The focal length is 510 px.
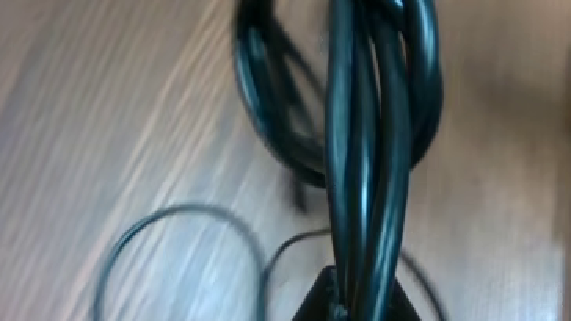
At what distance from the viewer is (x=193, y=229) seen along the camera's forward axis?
0.404 meters

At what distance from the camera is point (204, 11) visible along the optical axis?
0.465 m

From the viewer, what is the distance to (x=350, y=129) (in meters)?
0.092

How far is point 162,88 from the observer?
1.448 ft

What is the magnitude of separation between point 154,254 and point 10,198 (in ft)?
0.379

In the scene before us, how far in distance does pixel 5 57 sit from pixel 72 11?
0.212 ft

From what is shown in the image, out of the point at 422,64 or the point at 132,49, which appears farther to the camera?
the point at 132,49

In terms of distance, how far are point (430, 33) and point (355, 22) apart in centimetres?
1.7

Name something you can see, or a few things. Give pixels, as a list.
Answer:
- cables [363, 66]

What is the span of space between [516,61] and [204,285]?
332 millimetres

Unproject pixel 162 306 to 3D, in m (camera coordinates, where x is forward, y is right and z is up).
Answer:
(0.388, -0.084, -0.102)

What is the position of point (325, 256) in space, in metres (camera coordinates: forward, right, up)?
(0.395, 0.032, -0.072)

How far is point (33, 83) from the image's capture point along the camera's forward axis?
1.457 ft

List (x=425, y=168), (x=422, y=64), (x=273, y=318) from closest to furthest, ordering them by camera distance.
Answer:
(x=422, y=64) → (x=273, y=318) → (x=425, y=168)

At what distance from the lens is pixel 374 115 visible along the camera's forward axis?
9.2 centimetres

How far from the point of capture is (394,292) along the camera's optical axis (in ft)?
0.266

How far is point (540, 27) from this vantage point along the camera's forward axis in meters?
0.459

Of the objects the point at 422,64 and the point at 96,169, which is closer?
the point at 422,64
